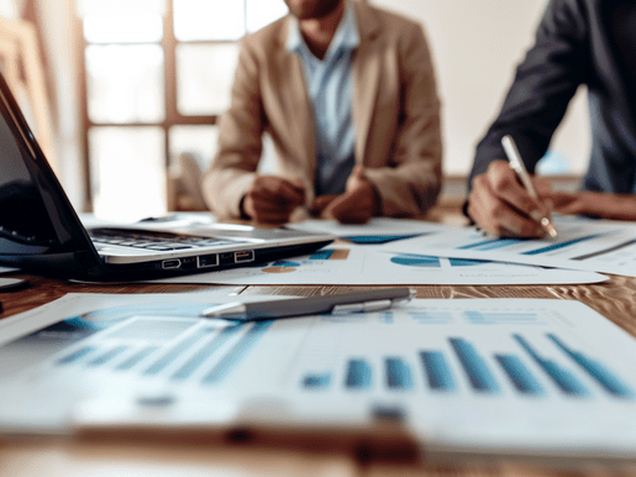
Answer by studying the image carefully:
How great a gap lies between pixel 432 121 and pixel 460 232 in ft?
1.96

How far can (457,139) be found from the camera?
273cm

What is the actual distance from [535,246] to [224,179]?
2.11 ft

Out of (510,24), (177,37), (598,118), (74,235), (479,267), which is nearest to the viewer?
(74,235)

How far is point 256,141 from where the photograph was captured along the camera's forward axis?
1.17 meters

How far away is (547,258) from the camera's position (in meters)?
0.41

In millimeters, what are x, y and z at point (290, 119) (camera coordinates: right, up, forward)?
(-68, 300, 1136)

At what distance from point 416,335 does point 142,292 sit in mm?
197

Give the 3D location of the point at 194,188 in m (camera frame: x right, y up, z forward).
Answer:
(-0.66, 0.27, 2.44)

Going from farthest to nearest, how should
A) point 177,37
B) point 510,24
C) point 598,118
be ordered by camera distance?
point 177,37 → point 510,24 → point 598,118

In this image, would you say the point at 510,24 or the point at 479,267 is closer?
the point at 479,267

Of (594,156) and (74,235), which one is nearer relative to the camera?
(74,235)

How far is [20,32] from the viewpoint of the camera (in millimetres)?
2599

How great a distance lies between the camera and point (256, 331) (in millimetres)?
222

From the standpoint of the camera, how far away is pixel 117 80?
3199 mm

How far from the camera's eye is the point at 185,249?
0.35 m

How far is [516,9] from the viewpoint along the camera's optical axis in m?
2.61

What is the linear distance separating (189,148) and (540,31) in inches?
103

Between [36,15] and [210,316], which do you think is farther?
[36,15]

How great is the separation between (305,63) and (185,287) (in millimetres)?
1017

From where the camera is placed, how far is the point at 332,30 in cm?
123

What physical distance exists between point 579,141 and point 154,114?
2.76 m

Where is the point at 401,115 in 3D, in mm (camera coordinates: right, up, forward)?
(226, 330, 1200)
